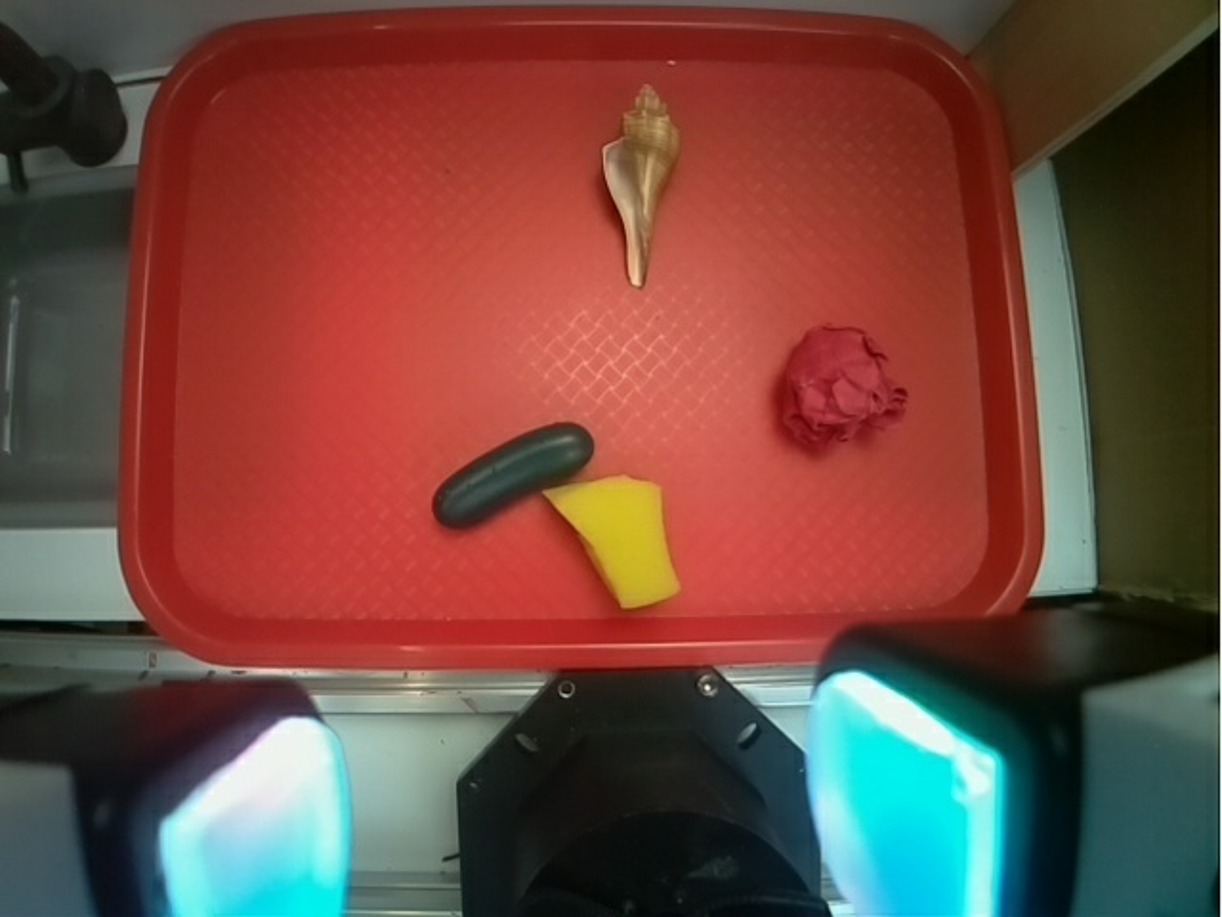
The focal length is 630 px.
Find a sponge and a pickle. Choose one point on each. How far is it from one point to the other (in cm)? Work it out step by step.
Sponge: at (621, 537), depth ~ 24.4 cm
Pickle: at (512, 476), depth ~ 25.5 cm
Difference in the image plane ~ 4.9 cm
Depth difference = 25.5 - 24.4 = 1.1 cm
Distance = sqrt(difference in the image plane**2 + depth difference**2) = sqrt(4.9**2 + 1.1**2) = 5.0 cm
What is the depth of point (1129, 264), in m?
0.260
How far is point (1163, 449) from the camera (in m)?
0.248
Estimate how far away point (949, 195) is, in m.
0.288
